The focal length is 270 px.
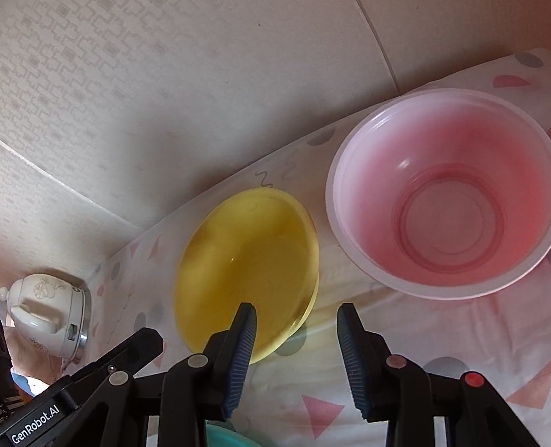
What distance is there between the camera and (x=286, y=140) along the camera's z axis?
0.294 meters

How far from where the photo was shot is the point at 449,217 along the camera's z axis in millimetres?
136

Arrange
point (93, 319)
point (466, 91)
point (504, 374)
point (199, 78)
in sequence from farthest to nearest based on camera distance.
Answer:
point (93, 319) > point (199, 78) > point (466, 91) > point (504, 374)

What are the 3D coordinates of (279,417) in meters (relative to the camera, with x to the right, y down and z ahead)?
(0.000, 0.121, 0.137)

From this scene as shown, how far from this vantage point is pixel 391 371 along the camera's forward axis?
0.221 ft

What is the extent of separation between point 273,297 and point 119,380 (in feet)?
0.400

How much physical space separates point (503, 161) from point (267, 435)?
8.48 inches

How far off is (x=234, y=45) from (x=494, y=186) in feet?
0.760

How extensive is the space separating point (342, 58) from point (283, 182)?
0.455 ft

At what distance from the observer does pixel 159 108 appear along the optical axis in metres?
0.239

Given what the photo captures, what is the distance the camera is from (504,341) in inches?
3.41

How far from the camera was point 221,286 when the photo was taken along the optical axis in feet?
0.650

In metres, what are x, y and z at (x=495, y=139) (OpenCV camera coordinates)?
(0.113, -0.047, 0.101)

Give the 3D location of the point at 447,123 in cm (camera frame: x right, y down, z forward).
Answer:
(9.4, -5.8, 12.1)

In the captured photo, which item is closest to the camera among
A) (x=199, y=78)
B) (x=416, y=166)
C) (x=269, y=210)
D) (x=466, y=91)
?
(x=466, y=91)

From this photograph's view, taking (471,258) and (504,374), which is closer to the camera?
(504,374)

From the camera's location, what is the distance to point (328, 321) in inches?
6.02

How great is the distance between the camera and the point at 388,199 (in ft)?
0.504

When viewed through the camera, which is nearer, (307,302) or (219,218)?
(307,302)

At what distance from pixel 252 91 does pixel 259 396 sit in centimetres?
26.1

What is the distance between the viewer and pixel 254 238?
0.199 metres

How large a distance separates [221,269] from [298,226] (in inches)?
3.11

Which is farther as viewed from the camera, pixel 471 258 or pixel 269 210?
pixel 269 210
